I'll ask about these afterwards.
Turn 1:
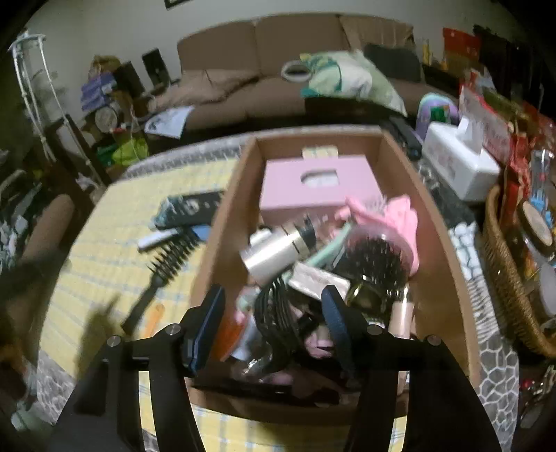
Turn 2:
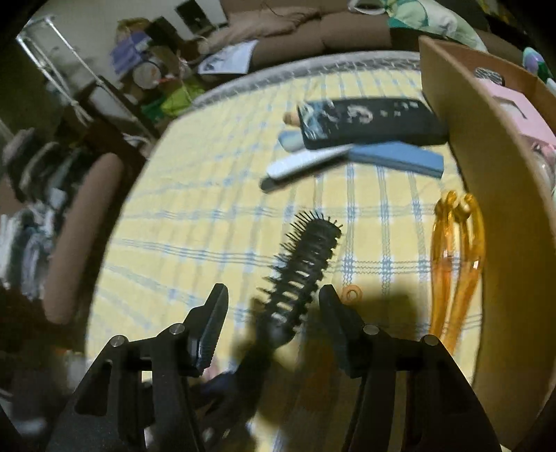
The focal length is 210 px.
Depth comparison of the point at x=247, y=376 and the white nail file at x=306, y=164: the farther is the white nail file at x=306, y=164.
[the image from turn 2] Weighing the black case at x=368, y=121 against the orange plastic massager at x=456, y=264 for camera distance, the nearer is the orange plastic massager.
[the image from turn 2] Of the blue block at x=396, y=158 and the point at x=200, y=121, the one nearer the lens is the blue block at x=396, y=158.
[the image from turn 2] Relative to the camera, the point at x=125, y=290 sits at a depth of 0.228 meters.
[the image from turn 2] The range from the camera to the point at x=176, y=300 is 0.186 meters.
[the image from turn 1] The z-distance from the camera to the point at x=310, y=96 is 0.737 meters.
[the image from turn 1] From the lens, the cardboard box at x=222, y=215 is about 0.219 meters away.
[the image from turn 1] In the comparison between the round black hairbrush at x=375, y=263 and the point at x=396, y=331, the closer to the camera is the point at x=396, y=331.
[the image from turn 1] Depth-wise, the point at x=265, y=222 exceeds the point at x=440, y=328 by 0.167 meters.
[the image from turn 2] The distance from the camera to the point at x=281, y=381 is 0.121 meters.
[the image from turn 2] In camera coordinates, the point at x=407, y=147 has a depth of 0.153 meters.
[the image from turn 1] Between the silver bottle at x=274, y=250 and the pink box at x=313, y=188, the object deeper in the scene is the pink box.
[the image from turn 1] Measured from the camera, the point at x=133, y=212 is 0.408 meters away.
